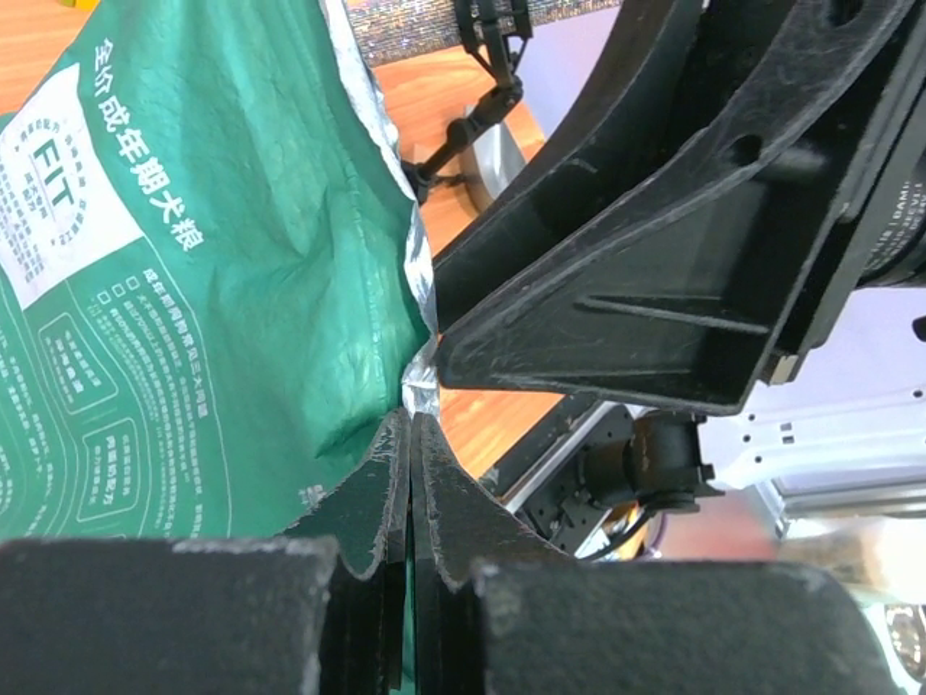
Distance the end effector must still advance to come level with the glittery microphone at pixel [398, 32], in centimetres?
Along where the gripper points, the separation between its tips and the glittery microphone at pixel [398, 32] is 31.6 cm.

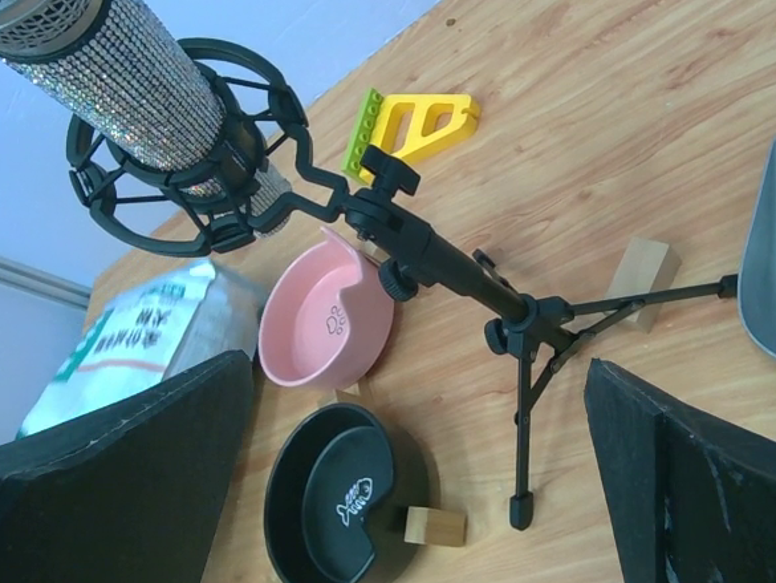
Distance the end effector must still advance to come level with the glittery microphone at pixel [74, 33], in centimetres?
Along where the gripper points, the separation between its tips and the glittery microphone at pixel [74, 33] is 6.7 cm.

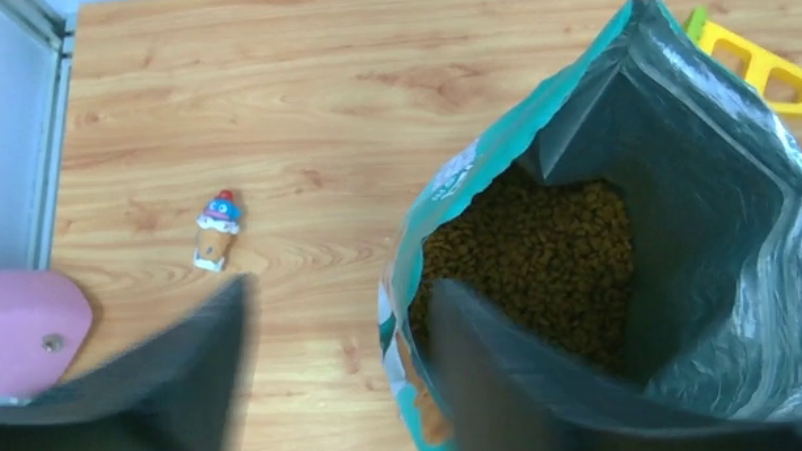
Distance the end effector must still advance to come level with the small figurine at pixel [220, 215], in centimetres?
Along where the gripper points, the separation between its tips and the small figurine at pixel [220, 215] is 27.1 cm.

